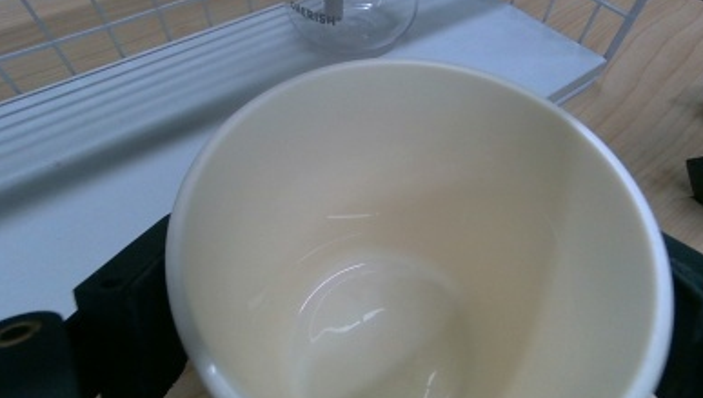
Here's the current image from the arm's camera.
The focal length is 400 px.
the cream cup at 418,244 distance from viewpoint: 12.6 centimeters.
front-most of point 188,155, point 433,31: Point 188,155.
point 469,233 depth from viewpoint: 11.0 centimeters.
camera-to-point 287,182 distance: 9.8 centimeters.
